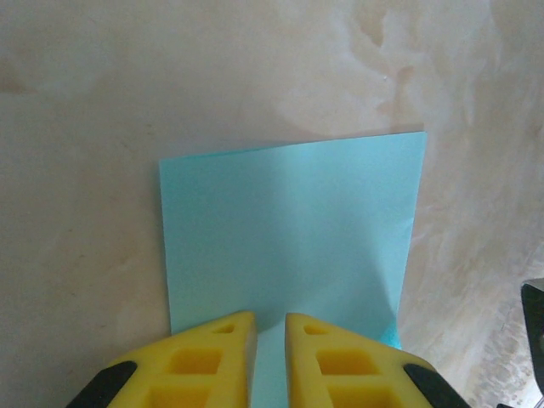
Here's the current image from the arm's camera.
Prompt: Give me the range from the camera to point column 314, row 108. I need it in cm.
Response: It's roughly 8.6 cm from the lens.

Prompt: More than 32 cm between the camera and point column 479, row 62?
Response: nope

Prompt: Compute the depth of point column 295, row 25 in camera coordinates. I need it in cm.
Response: The depth is 7.6 cm.

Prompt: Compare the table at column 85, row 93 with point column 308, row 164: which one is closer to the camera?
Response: The table at column 85, row 93.

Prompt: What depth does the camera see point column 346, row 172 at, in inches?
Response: The camera is 3.9 in from point column 346, row 172.

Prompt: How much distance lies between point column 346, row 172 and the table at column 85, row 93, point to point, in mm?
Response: It comes to 70 mm.

